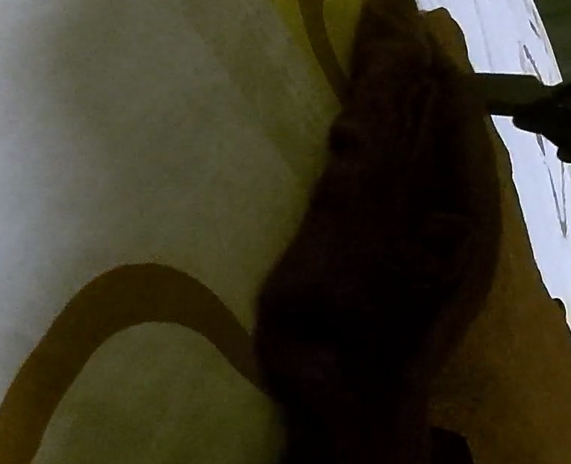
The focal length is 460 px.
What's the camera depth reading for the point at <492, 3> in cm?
Roughly 42.0 cm
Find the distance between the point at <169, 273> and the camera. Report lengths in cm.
Roughly 8.2 cm
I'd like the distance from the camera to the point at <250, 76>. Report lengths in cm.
Roughly 10.9 cm
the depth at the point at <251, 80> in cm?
Roughly 11.0 cm
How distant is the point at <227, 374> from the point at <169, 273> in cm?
Roughly 2.3 cm
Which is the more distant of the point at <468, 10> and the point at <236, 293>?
The point at <468, 10>
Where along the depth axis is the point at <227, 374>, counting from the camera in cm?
Roughly 8.8 cm
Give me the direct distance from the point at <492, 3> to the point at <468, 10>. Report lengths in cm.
Roughly 15.6 cm
